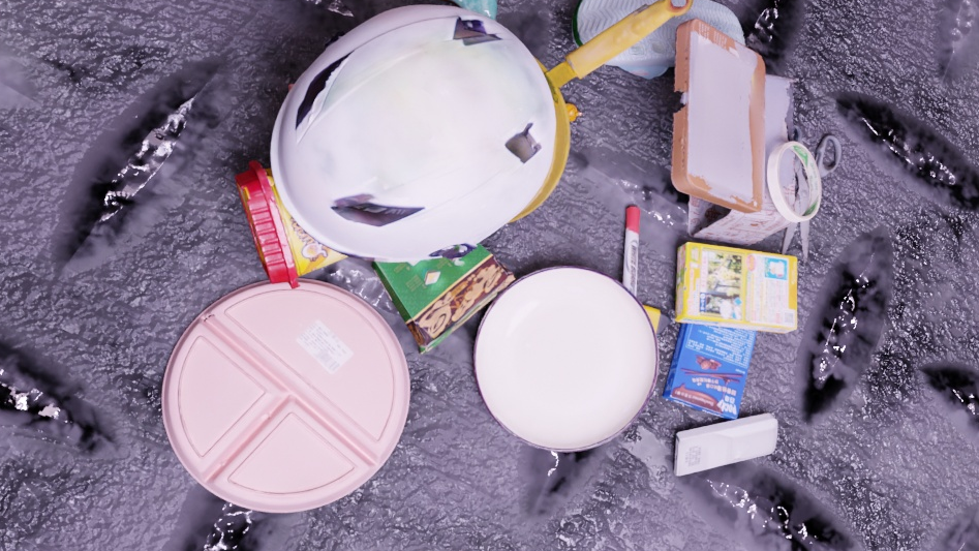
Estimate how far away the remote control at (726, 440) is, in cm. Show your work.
Edges: (674, 455), (777, 431)
Actual span across the view ~ 11.8 cm
Span in the image = sqrt((777 - 674)**2 + (455 - 431)**2) = 106 px
Focal length ~ 950 px
Distance from the camera = focal length * actual span / span in the image = 950 * 11.8 / 106 = 105.8 cm
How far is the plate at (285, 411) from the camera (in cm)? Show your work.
Edges: (160, 396), (410, 396)
Actual span across the view ~ 24.3 cm
Span in the image = 410 - 160 = 250 px
Distance from the camera = focal length * actual span / span in the image = 950 * 24.3 / 250 = 92.3 cm
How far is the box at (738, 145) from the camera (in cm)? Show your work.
Edges: (724, 32), (720, 241)
Actual span across the view ~ 22.7 cm
Span in the image = sqrt((724 - 720)**2 + (241 - 32)**2) = 209 px
Distance from the camera = focal length * actual span / span in the image = 950 * 22.7 / 209 = 103.2 cm
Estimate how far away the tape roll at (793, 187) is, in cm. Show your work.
Edges: (793, 141), (793, 223)
Actual span across the view ~ 8.8 cm
Span in the image = 223 - 141 = 82 px
Distance from the camera = focal length * actual span / span in the image = 950 * 8.8 / 82 = 102.0 cm
